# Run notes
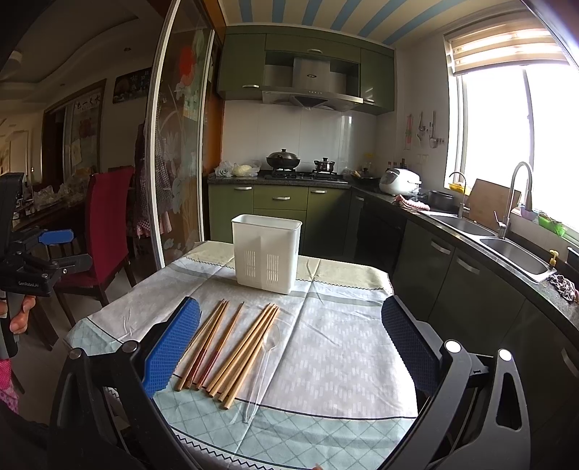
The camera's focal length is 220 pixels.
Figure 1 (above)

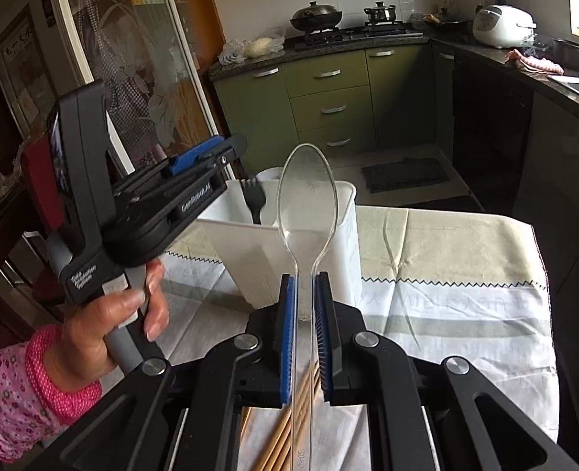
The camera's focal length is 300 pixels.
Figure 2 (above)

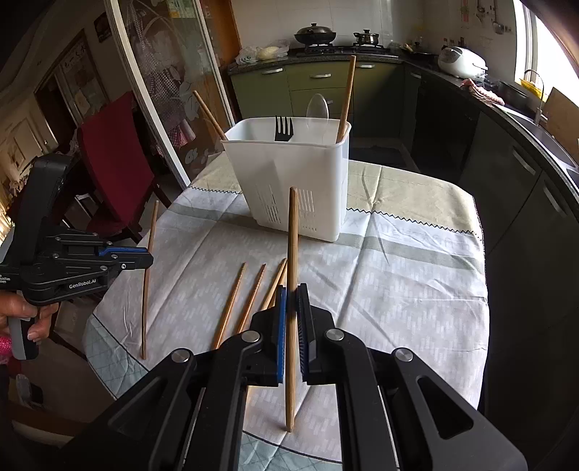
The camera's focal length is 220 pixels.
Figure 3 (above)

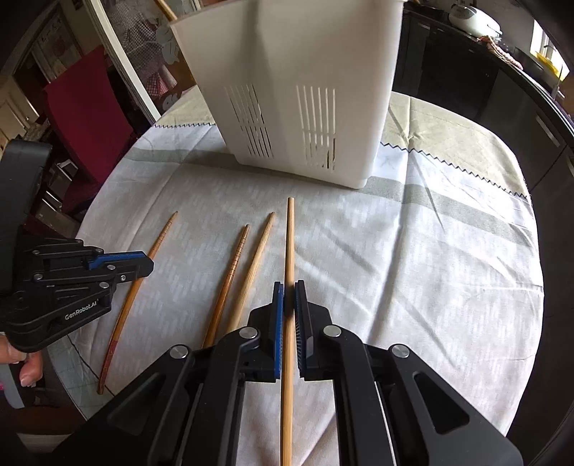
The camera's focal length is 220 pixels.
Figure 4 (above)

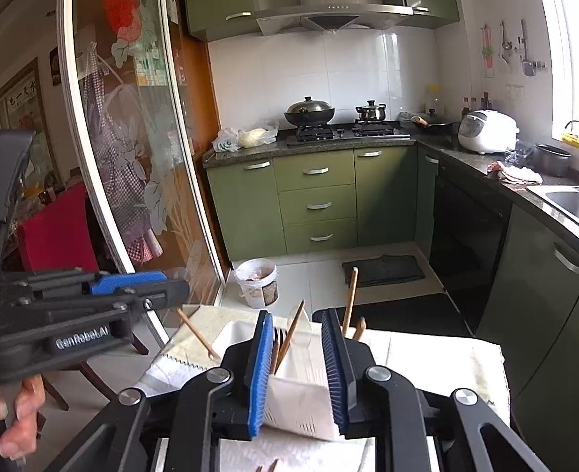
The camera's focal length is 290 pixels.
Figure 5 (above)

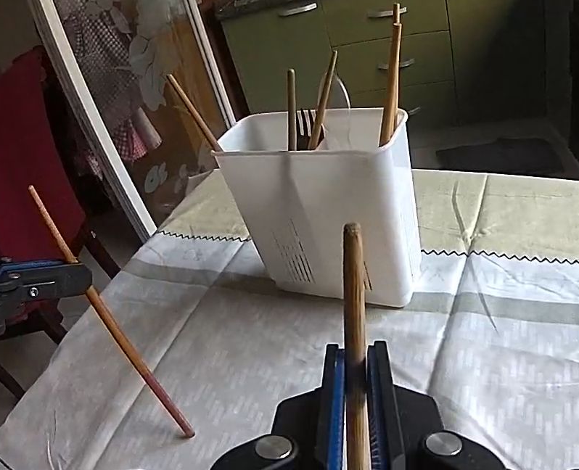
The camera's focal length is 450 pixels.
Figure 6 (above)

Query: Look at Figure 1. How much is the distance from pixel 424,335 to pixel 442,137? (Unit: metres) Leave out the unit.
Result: 1.91
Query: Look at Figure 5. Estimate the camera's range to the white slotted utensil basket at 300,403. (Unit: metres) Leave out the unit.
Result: 0.26
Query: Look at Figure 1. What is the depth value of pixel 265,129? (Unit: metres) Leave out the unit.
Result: 2.16
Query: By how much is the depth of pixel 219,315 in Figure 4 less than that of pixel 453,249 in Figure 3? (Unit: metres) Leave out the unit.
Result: 0.12
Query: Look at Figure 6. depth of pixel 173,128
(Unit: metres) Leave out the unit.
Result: 1.28
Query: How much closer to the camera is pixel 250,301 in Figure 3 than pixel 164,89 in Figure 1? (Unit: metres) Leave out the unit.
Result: 0.52
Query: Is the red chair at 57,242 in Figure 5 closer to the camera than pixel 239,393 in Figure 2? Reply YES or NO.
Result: NO
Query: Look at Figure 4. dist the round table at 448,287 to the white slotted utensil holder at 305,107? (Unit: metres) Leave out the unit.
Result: 0.17
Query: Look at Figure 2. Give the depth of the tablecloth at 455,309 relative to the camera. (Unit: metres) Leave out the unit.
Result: 0.29
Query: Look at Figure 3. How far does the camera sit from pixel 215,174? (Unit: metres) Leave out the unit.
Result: 0.48
